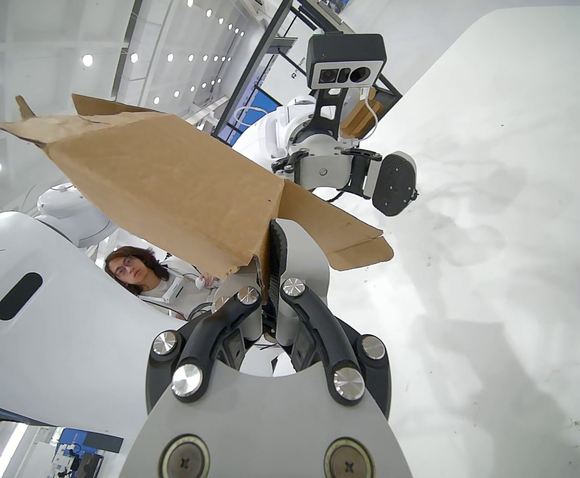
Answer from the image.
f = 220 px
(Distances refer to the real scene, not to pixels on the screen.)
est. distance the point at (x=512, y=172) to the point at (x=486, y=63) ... 230 mm
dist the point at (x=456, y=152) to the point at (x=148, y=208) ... 381 mm
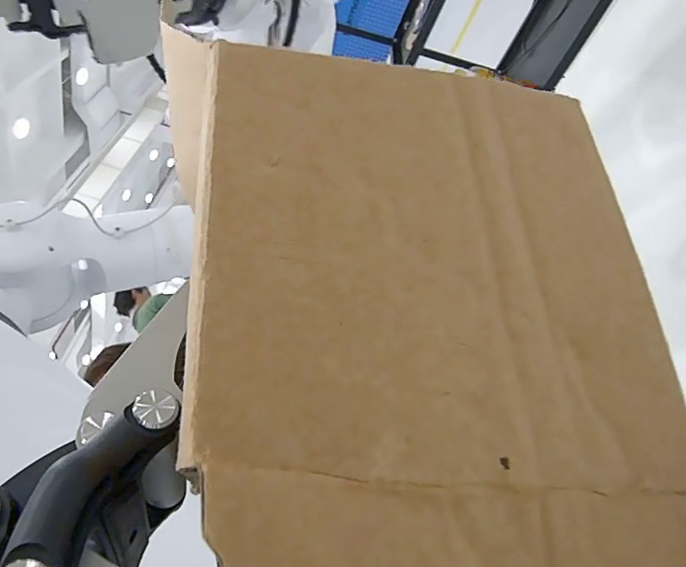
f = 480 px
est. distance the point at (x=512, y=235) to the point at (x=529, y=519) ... 41 mm
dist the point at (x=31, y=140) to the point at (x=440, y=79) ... 4927 mm
